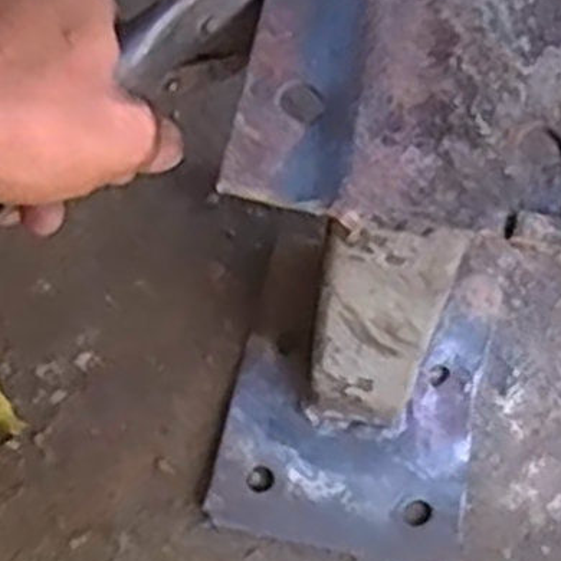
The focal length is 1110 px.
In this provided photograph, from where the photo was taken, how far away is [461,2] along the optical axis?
0.398m

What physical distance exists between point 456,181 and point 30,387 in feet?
0.992

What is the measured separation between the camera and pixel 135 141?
37.0cm

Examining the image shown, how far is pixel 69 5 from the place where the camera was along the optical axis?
366 mm

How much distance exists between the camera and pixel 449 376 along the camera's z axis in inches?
22.96

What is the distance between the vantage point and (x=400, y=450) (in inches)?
22.17

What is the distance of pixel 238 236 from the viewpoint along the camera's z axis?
62.5cm

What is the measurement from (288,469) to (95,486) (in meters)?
0.099

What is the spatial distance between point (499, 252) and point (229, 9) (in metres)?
0.271

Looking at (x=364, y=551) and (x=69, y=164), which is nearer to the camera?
(x=69, y=164)

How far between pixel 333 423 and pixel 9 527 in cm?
17.2

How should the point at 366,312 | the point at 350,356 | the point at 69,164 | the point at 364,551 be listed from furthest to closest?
the point at 364,551 → the point at 350,356 → the point at 366,312 → the point at 69,164

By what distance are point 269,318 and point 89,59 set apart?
264 millimetres

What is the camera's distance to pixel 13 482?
22.37 inches

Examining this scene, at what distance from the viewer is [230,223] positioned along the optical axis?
2.059 ft

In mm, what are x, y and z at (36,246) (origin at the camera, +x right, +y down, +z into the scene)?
(-135, -18, 624)

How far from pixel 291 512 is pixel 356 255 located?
0.675ft

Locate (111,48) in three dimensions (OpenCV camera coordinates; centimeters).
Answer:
(-5.5, -7.5, 37.0)

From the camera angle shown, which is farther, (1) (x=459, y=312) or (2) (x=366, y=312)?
(1) (x=459, y=312)

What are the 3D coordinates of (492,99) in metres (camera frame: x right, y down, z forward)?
(0.073, -0.062, 0.383)

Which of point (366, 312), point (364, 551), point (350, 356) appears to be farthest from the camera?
point (364, 551)

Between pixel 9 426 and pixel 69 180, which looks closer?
pixel 69 180

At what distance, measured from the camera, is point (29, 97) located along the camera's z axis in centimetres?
34.3
